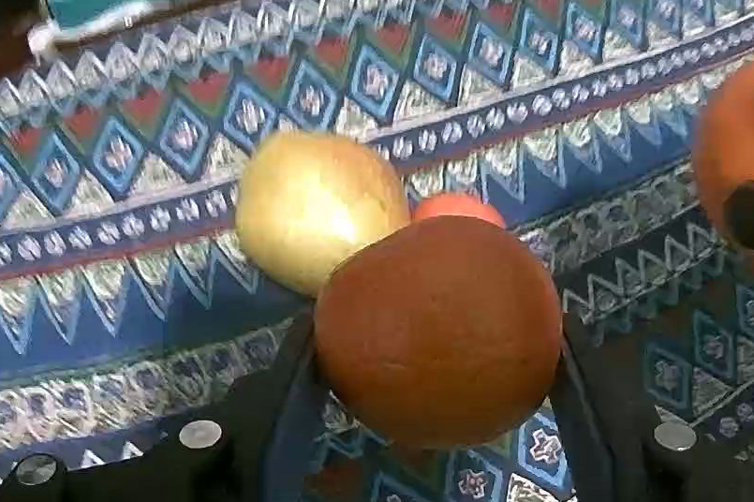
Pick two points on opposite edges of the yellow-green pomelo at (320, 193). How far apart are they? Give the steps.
Actual size: about 6.9 cm
Edge pixels: (243, 253), (376, 150)
Apparent size = sqrt((376 - 243)^2 + (253 - 150)^2) = 168 px
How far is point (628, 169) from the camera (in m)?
0.32
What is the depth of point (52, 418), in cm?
18.9
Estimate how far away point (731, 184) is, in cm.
14.5
